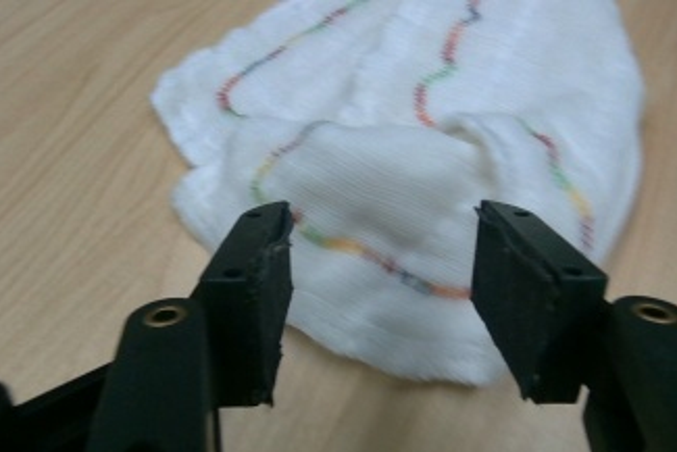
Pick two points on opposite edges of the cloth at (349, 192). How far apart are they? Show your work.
Real size ≈ 16.8 cm
Edges: (176, 192), (634, 192)
Size in pixels = 634 - 176 = 458 px
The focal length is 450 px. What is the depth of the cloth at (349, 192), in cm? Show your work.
Distance from the camera = focal length × real size / size in pixels = 450 × 16.8 / 458 = 16.5 cm
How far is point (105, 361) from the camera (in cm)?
14.4
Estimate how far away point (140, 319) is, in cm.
7.2
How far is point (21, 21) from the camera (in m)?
0.23
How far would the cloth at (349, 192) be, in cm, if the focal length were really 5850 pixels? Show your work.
Distance from the camera = focal length × real size / size in pixels = 5850 × 16.8 / 458 = 214.6 cm
